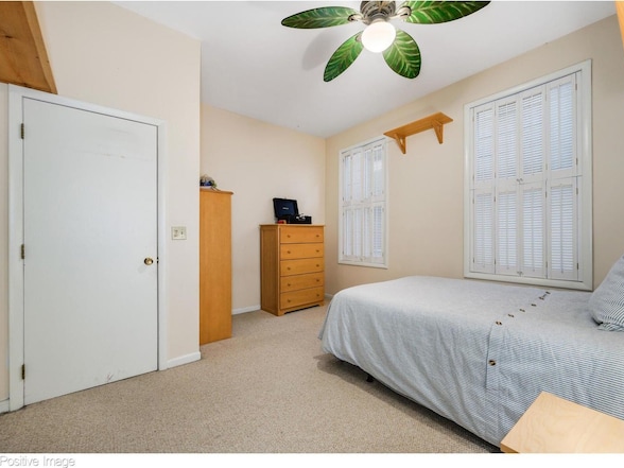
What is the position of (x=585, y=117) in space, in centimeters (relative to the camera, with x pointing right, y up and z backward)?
(214, 91, -215)

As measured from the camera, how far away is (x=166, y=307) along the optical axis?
7.18ft

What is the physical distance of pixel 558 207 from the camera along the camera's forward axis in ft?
7.57

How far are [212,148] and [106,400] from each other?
2809 millimetres

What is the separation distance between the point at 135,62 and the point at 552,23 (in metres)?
3.20

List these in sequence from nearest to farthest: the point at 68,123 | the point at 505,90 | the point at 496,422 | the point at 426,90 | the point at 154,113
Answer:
1. the point at 496,422
2. the point at 68,123
3. the point at 154,113
4. the point at 505,90
5. the point at 426,90

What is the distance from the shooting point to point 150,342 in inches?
84.2

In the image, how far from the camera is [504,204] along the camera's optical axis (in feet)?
8.61

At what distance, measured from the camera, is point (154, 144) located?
2153 millimetres

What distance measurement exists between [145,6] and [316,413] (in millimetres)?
2993

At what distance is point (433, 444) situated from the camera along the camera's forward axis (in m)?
1.39

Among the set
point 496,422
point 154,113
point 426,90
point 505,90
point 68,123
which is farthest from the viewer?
point 426,90

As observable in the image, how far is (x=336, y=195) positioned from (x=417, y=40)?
2432 millimetres

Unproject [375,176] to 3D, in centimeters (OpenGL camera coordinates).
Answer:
(88, 80, -386)

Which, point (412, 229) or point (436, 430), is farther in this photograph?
point (412, 229)

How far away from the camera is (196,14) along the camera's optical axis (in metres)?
2.08

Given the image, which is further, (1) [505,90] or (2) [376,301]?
(1) [505,90]

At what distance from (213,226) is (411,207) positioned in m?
2.30

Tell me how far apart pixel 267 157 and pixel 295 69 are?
154 cm

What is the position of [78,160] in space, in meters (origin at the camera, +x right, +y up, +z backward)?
(-1.56, 0.49, -1.86)

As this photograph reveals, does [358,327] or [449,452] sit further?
[358,327]

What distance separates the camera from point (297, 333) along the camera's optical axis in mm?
2968

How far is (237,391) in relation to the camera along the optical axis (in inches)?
74.2
